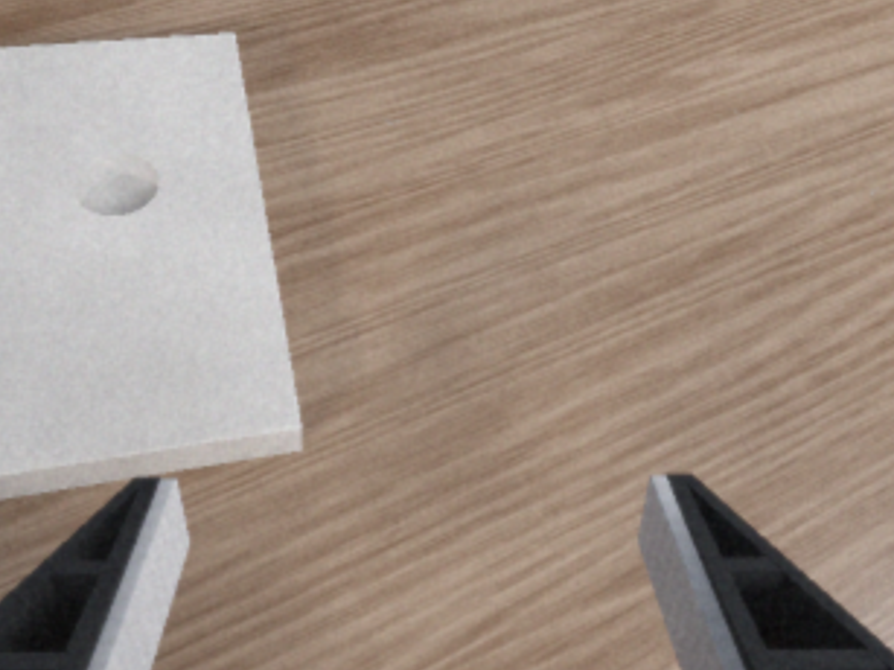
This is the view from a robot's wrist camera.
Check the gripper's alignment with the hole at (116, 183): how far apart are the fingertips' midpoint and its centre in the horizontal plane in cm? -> approximately 10.3 cm
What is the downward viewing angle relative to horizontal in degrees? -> approximately 57°
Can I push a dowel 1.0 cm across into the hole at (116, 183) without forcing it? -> yes
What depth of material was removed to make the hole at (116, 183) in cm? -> approximately 0.7 cm
